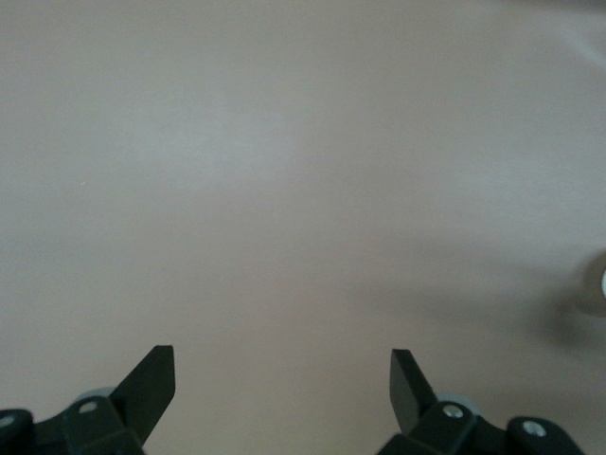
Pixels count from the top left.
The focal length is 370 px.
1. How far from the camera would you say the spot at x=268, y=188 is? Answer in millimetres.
Roughly 628 millimetres from the viewpoint.
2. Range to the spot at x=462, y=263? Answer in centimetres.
The spot at x=462, y=263 sits about 62.5 centimetres away.
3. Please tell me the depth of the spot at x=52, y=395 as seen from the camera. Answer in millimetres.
The camera is 690 millimetres from the spot at x=52, y=395.
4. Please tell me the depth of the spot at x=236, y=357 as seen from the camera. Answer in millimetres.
That's 663 millimetres.
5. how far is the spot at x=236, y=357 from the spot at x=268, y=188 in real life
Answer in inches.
Estimated: 12.2 inches.
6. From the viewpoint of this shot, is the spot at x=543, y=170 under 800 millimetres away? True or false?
true
